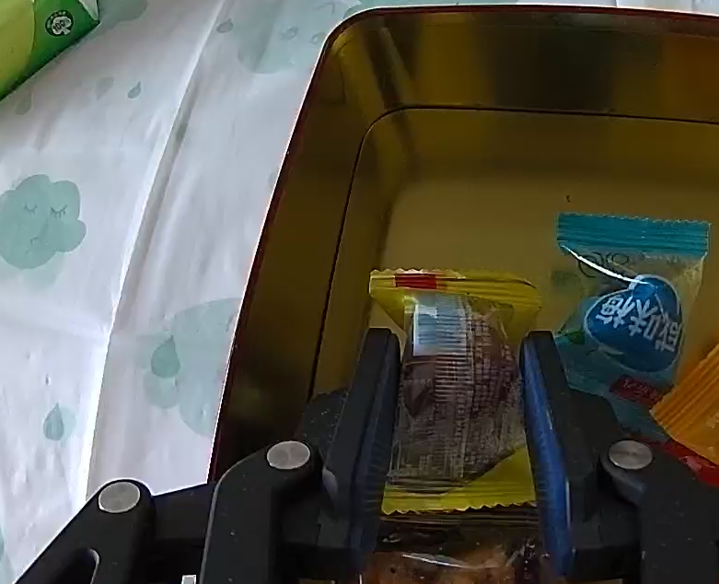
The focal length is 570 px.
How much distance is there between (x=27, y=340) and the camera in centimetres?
20.0

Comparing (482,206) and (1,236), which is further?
(1,236)

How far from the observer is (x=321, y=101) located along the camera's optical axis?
139mm

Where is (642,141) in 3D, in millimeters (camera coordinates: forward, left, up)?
(157, -88, 46)

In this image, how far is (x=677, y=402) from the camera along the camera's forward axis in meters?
0.114

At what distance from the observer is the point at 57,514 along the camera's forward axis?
174 millimetres

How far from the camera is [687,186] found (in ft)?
0.491

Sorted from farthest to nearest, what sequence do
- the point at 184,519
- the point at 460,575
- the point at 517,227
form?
the point at 517,227, the point at 460,575, the point at 184,519

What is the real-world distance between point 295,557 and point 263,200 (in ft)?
0.448

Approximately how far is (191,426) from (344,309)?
6.2 cm

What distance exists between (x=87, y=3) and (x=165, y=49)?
6.8 centimetres

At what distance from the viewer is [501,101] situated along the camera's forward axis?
16.5cm

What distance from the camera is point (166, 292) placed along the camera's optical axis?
0.188 m

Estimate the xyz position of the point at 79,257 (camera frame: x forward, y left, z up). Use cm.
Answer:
(20.4, 11.0, 1.0)

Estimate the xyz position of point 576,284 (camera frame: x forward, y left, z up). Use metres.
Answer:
(0.135, -0.054, 0.001)

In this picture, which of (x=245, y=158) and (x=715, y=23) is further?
(x=245, y=158)

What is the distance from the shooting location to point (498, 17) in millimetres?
131

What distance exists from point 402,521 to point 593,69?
0.129 meters

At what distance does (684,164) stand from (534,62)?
59 mm

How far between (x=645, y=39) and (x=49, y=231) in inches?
9.03

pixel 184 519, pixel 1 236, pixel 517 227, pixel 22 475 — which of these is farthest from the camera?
pixel 1 236

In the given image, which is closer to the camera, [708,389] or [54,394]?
[708,389]

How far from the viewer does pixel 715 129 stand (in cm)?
15.0
